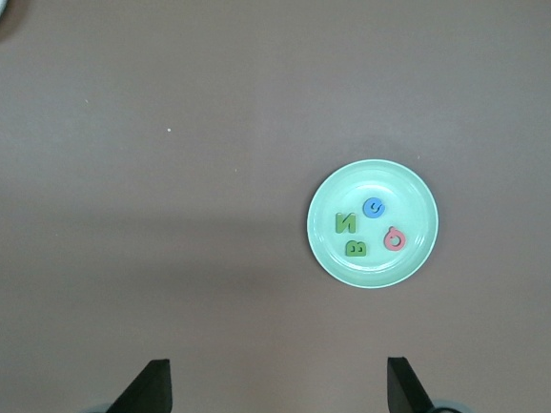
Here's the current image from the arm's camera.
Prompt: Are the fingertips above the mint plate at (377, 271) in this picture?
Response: No.

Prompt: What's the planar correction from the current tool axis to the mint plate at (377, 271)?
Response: Right by 5.2 inches, then down by 2.1 inches.

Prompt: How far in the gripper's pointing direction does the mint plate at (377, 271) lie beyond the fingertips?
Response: 16.5 inches.

